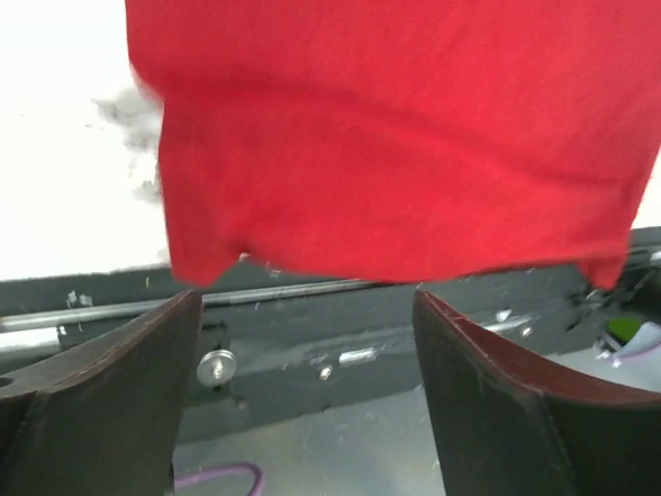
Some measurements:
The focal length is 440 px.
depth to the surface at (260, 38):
25.9 cm
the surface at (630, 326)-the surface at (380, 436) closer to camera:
the surface at (380, 436)
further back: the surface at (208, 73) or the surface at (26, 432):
the surface at (208, 73)
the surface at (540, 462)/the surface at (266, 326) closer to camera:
the surface at (540, 462)
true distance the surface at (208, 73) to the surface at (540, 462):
25.3 cm
